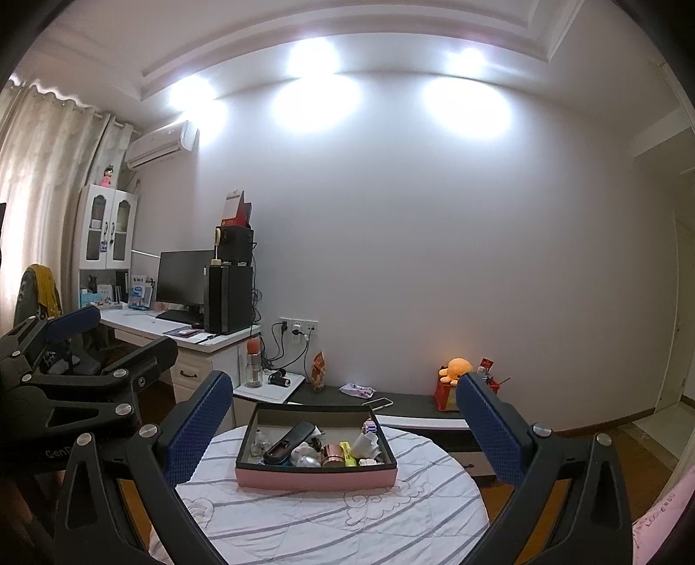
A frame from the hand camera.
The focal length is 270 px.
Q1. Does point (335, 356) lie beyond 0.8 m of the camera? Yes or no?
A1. Yes.

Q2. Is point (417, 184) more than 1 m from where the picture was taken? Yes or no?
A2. Yes.

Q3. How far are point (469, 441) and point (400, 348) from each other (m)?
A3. 0.63 m.

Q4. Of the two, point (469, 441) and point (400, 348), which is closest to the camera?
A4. Point (469, 441).

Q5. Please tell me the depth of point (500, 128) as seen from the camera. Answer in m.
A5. 1.19 m.

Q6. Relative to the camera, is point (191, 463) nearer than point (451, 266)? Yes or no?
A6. Yes.

